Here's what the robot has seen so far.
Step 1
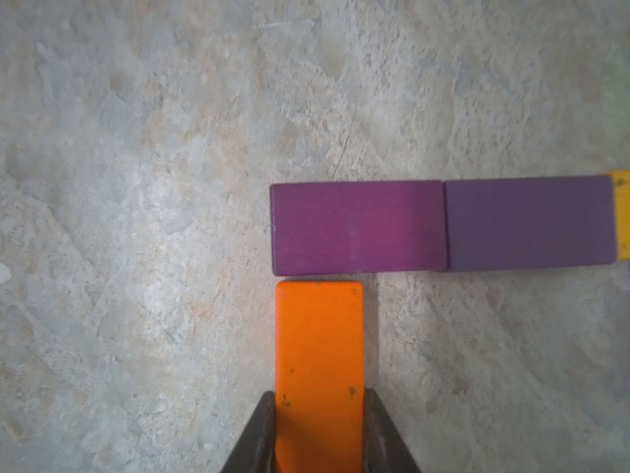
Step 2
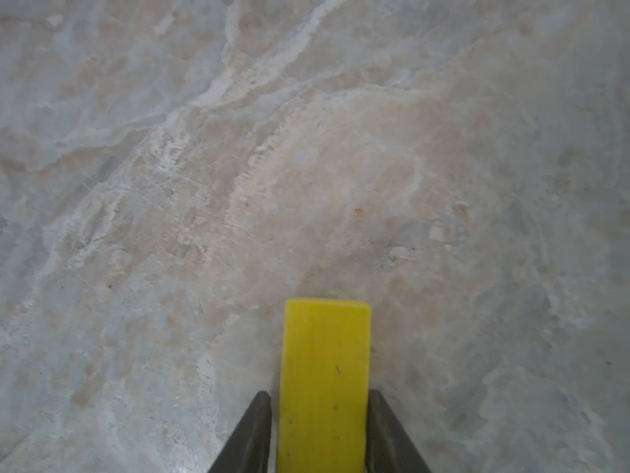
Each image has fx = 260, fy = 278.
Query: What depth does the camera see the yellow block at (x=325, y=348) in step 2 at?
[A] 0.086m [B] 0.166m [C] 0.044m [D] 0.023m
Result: A
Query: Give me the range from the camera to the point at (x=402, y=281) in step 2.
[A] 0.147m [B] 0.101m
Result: B
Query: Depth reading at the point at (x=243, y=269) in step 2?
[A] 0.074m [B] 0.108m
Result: B
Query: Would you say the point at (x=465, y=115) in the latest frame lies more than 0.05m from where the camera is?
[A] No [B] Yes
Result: B
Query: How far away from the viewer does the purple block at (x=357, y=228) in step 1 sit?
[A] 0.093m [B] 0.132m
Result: A
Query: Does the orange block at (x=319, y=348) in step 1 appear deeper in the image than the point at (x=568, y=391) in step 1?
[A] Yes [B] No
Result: B
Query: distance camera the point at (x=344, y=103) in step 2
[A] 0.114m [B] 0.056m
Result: A
